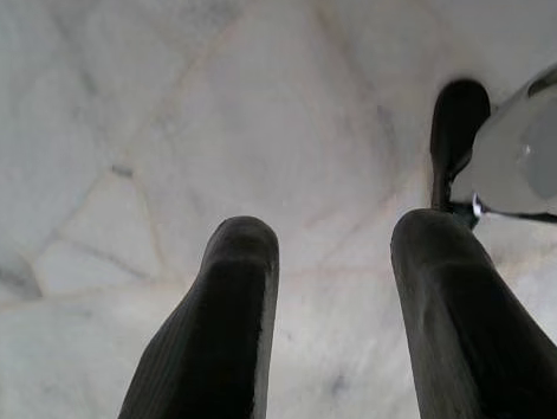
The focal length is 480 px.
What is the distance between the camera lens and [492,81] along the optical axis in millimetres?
584

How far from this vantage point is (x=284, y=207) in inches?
24.83

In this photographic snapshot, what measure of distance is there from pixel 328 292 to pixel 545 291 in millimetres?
281

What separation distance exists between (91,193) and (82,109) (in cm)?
11.3

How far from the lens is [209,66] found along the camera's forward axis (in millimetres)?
619

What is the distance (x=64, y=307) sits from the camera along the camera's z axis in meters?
0.701

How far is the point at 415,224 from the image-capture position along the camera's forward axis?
0.306 feet

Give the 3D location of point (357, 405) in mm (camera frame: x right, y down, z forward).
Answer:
(109, 268, 656)

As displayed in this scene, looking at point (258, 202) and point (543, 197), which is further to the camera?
point (258, 202)

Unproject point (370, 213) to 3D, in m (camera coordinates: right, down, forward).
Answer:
(0.119, 0.005, 0.615)

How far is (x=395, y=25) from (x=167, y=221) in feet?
1.285

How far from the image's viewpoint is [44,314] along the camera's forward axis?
0.708 meters

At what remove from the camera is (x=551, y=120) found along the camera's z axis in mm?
262

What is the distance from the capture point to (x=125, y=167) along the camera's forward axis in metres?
0.657

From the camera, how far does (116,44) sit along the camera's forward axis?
2.094ft

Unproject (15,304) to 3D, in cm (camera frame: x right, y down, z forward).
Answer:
(-37.8, 13.7, 71.4)

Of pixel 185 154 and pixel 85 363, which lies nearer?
pixel 185 154

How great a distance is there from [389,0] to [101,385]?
26.00 inches

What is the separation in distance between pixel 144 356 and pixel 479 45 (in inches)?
24.42

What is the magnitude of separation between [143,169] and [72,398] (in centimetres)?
35.8

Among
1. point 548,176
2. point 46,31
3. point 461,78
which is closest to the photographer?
point 548,176

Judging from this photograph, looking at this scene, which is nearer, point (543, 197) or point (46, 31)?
point (543, 197)

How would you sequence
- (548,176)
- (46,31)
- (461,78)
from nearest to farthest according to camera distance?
(548,176) → (461,78) → (46,31)
